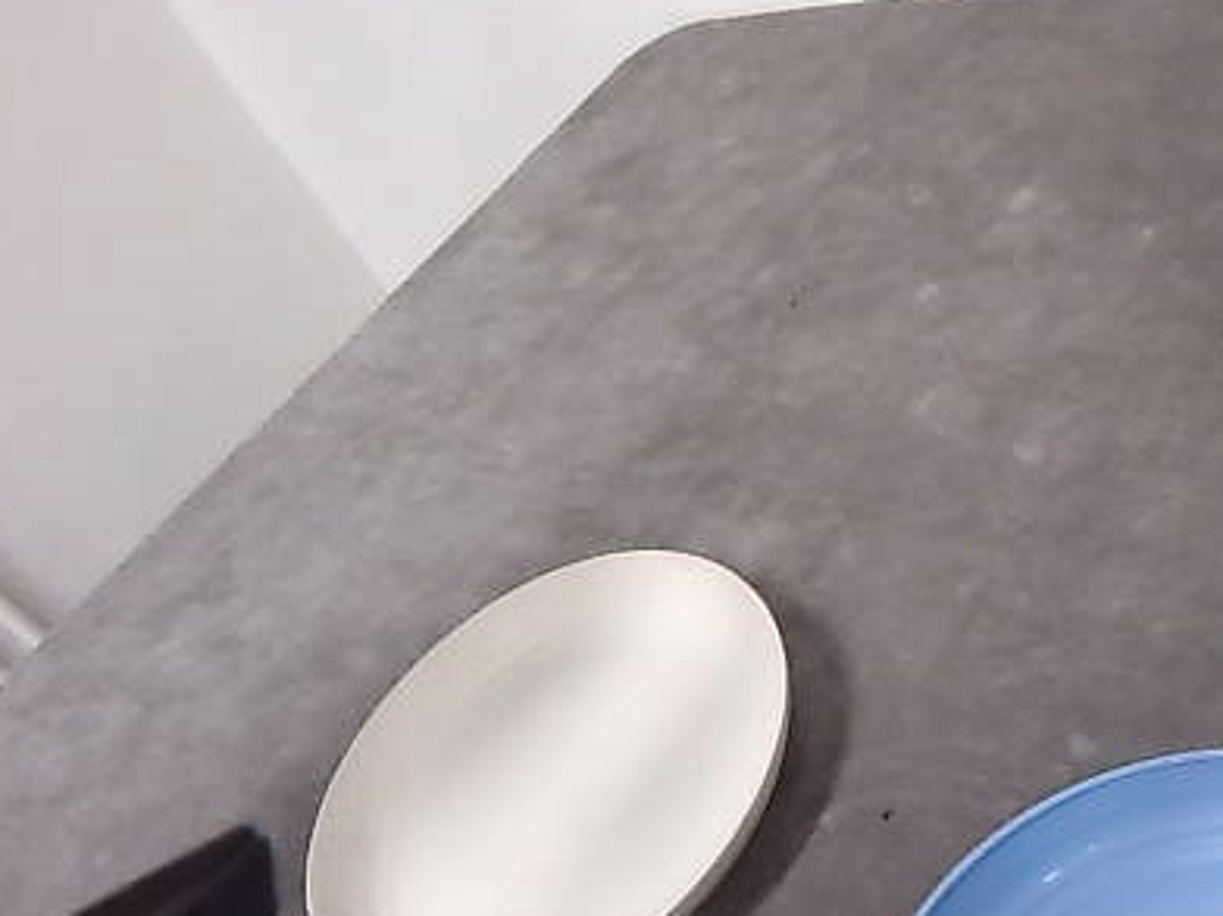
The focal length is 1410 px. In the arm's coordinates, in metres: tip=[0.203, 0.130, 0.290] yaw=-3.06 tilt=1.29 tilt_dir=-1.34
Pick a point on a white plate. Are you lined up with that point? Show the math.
White plate: at (552, 780)
Where the gripper would land if lowered vertically: below the image
Offset right in the image ≈ -0.221 m
Offset up in the image ≈ 0.282 m
Image right, in the arm's axes = (cos(yaw), sin(yaw)) = (cos(-3.06), sin(-3.06)) = (-0.997, -0.082)
Image up, in the arm's axes = (-sin(yaw), cos(yaw)) = (0.082, -0.997)
Move = offset right × image right + offset up × image up = -0.221 × (-0.997, -0.082) + 0.282 × (0.082, -0.997) = (0.243, -0.263) m
New position = tip + move = (0.203, 0.130) + (0.243, -0.263) = (0.446, -0.133) m
Length of the move = √(0.243² + (-0.263)²) = 0.358 m
Lined up (within 0.02 m)? 0.358 ≥ 0.02, so no
